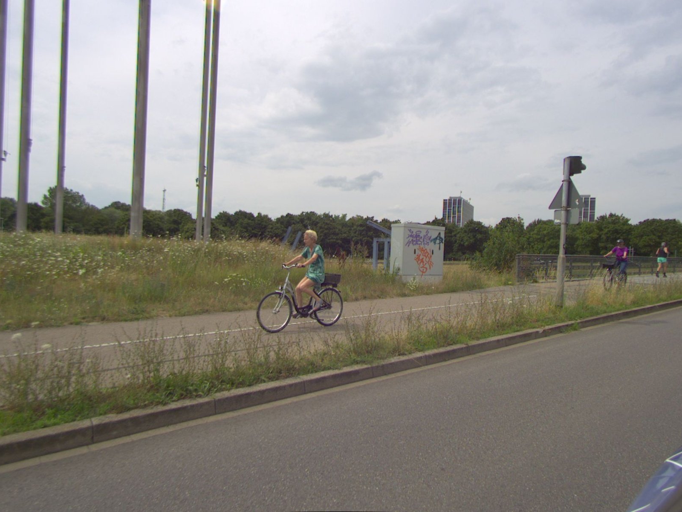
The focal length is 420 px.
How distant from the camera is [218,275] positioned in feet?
36.8

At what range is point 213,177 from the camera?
1787 cm

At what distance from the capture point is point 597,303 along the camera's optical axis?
10417 mm

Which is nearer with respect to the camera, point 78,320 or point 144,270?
point 78,320

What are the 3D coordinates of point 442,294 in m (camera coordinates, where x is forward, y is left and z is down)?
(12.12, -2.90, 1.06)

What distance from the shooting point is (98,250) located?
12.4 m

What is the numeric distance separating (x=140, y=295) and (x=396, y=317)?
539 centimetres

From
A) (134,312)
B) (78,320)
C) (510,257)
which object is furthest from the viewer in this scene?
(510,257)

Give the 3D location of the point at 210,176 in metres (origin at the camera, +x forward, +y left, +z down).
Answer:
(17.88, 5.52, -3.26)

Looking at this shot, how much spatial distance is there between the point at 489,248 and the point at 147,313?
1690 centimetres

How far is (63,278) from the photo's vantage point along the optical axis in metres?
10.3

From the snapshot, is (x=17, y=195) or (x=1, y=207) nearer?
(x=17, y=195)

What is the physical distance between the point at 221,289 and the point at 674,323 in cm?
1010

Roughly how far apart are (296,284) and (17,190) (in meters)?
12.4

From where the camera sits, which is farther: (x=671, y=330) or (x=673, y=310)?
(x=673, y=310)

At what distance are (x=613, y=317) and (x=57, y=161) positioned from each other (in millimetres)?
22591

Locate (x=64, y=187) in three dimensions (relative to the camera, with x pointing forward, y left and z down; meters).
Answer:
(20.16, 13.22, -3.12)

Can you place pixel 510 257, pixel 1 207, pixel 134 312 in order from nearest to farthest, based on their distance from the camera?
pixel 134 312 < pixel 1 207 < pixel 510 257

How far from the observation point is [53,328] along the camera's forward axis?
6.52 metres

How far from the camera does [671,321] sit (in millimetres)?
9819

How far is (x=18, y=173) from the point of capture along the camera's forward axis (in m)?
13.8

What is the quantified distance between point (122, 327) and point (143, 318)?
80 centimetres

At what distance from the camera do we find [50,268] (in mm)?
10562
